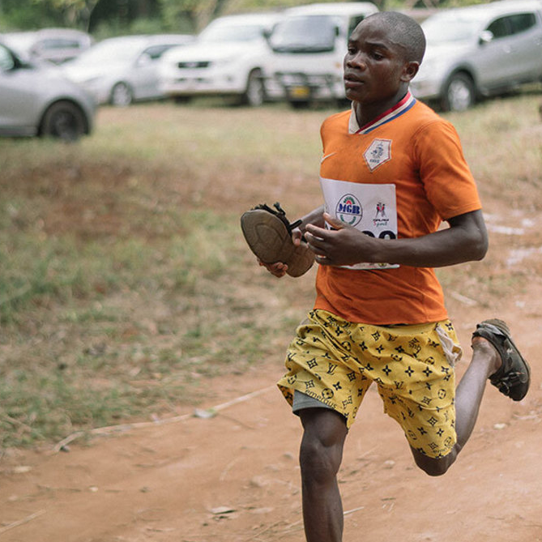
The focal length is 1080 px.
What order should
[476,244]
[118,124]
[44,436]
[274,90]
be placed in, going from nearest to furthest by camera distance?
[476,244] → [44,436] → [274,90] → [118,124]

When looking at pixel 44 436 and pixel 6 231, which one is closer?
pixel 44 436

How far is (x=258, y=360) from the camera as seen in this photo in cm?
585

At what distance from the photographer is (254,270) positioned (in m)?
7.05

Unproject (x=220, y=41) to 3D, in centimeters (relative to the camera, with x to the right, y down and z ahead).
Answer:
(-37, -168, 788)

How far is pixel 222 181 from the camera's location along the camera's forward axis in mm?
7984

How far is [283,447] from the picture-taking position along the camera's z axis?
4.78m

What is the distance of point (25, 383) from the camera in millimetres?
5760

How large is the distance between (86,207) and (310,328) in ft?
18.4

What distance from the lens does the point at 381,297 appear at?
2.70m

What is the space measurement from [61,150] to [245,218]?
6841 millimetres

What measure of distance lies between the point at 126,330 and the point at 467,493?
318 cm

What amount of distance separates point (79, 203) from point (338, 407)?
5856mm

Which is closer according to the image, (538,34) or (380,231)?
(380,231)

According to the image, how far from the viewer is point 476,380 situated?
9.84ft

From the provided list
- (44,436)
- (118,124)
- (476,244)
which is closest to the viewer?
(476,244)

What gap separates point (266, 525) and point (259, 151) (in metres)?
3.83

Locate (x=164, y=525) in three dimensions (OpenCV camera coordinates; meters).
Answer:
(-0.42, 0.99, 4.27)

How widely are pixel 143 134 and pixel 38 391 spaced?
390 centimetres

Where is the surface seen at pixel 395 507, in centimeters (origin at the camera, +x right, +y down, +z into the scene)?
(42, 80, 368)

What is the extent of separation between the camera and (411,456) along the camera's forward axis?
14.0 feet

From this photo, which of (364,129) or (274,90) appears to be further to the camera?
(274,90)

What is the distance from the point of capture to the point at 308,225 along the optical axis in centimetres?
257
